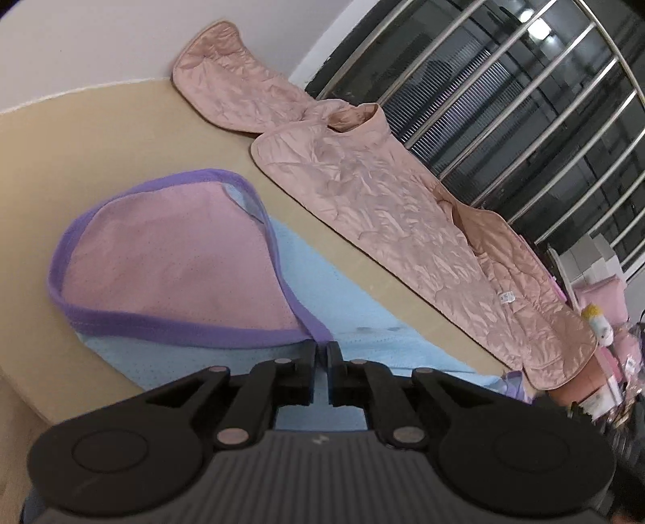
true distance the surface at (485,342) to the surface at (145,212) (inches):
16.1
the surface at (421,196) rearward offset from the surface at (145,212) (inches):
19.5
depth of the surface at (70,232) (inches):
4.5
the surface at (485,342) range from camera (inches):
14.2
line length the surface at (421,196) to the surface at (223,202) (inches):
21.7
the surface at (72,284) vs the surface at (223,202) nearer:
surface at (72,284)
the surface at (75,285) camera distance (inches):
4.2
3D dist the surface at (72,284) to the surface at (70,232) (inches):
1.2
